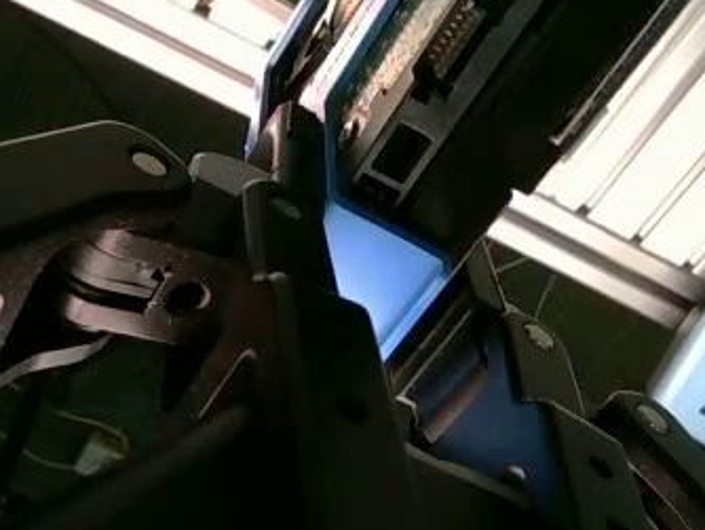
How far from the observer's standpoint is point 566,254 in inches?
19.70

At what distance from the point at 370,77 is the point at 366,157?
2.2cm

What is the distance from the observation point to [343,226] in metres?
0.13

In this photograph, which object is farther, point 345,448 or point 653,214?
point 653,214

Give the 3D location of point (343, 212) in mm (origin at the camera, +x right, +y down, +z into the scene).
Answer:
(-2, -8, 129)

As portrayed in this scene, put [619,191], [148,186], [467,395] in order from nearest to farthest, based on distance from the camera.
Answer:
[148,186]
[467,395]
[619,191]

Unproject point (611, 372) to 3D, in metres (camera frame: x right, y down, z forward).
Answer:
(0.501, 0.209, 1.662)

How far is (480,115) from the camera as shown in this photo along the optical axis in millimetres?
125

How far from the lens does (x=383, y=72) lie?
0.462 ft

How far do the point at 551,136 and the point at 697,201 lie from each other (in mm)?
399

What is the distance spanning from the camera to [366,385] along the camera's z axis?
8.9 cm

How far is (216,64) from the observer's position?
1.401 ft

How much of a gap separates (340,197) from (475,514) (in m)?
0.06

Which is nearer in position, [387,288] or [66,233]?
[66,233]

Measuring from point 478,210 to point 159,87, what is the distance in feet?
4.04

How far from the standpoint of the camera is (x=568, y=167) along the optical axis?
0.47m

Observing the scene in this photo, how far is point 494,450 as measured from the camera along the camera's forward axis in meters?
0.11

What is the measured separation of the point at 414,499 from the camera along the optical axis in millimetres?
79

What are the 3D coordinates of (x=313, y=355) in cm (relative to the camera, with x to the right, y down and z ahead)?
(-0.4, 1.0, 8.9)

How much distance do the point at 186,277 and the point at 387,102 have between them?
1.78 inches

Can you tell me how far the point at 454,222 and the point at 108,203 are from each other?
57 millimetres

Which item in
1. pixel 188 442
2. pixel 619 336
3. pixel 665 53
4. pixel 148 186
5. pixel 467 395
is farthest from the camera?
pixel 619 336

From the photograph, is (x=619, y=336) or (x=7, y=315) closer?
(x=7, y=315)
